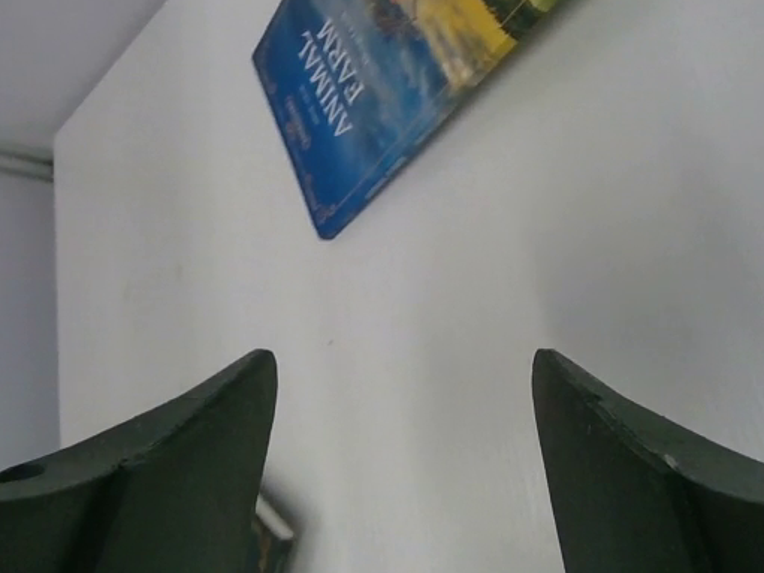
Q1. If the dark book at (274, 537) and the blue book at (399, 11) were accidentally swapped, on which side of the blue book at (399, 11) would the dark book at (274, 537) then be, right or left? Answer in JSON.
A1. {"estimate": "right"}

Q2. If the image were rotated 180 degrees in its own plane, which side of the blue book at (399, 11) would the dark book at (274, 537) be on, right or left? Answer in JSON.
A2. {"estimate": "right"}

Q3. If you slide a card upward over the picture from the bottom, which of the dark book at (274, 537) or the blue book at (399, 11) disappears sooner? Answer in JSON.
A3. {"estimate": "the dark book"}

